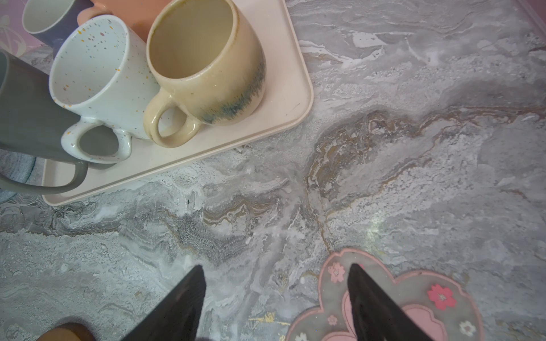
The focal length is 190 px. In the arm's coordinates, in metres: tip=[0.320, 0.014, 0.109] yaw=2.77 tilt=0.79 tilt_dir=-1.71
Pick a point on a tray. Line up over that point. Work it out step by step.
Tray: at (283, 109)
Spot straight below the gripper: (296, 251)
Gap right in the picture: about -0.007 m
Gap up in the picture: about 0.143 m
Picture right, in the arm's axes = (cos(yaw), sin(yaw)) = (cos(2.77), sin(2.77)) = (-0.932, 0.363)
Picture up, in the arm's axes = (-sin(yaw), cos(yaw)) = (-0.363, -0.932)
Move = gap right * picture right + gap up * picture up = -0.007 * (-0.932, 0.363) + 0.143 * (-0.363, -0.932) = (-0.045, -0.136) m
New position = tip + move = (0.320, 0.014) + (-0.045, -0.136) = (0.275, -0.122) m
Length of the move = sqrt((-0.045)^2 + (-0.136)^2) = 0.143 m
Lined up before moving (within 0.02 m)? 0.143 >= 0.02, so no
